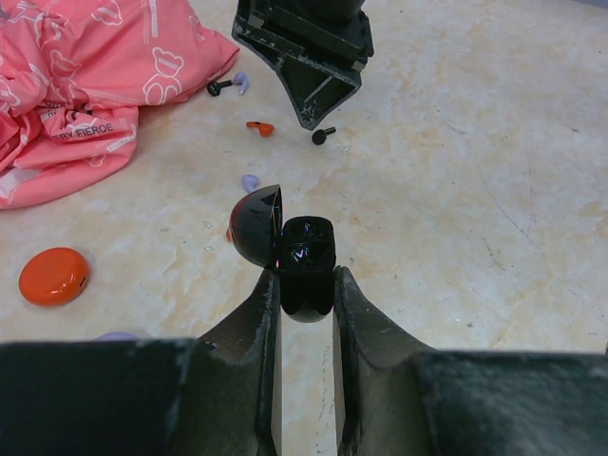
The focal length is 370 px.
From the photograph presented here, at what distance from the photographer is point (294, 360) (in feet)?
0.867

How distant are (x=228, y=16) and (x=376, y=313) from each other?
56.5 centimetres

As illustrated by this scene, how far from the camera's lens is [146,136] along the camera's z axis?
398 millimetres

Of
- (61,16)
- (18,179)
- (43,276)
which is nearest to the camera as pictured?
(43,276)

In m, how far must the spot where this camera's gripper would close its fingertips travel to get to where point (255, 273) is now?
0.162

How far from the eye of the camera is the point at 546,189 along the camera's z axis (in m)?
0.345

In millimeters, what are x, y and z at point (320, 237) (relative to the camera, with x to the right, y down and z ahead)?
(4, 3, 139)

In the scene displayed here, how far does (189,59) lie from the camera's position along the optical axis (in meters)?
0.403

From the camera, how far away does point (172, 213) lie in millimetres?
339

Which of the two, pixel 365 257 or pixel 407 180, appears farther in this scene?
pixel 407 180

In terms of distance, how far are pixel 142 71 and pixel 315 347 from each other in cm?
33.1

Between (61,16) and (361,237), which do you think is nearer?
(361,237)

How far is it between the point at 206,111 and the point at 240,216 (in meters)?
0.326

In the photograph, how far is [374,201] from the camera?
34.1cm

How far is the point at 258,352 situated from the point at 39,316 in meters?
0.289

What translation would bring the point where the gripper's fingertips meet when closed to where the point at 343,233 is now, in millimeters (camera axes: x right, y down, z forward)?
(29, -15, 174)

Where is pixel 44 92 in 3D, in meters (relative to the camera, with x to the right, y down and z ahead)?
(-0.240, -0.123, 0.333)

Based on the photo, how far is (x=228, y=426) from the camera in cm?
5.7

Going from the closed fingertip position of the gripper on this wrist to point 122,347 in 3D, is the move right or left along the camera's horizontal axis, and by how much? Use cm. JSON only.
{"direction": "left", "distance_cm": 1.9}

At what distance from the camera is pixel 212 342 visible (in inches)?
3.03

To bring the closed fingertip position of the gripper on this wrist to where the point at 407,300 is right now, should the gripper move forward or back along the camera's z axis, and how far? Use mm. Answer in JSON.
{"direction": "forward", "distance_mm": 138}

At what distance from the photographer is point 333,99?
1.015 feet

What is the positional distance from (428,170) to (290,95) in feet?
0.500

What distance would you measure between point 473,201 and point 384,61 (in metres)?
0.230

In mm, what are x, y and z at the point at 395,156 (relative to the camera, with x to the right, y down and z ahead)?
(87, -73, 372)

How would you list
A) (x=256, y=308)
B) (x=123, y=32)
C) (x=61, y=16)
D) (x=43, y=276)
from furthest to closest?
1. (x=61, y=16)
2. (x=123, y=32)
3. (x=43, y=276)
4. (x=256, y=308)
